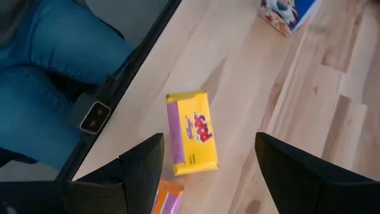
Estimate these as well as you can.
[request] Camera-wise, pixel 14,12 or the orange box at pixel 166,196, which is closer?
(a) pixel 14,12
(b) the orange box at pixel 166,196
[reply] (b)
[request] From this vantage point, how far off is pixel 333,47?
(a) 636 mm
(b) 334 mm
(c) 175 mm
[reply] (b)
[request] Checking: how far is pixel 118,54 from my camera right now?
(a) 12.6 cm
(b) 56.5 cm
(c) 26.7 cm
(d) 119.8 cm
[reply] (b)
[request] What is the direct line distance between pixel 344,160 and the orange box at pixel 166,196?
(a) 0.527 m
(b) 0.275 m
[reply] (b)
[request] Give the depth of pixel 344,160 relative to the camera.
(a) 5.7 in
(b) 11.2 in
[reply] (b)
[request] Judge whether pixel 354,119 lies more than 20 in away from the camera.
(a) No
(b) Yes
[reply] (a)
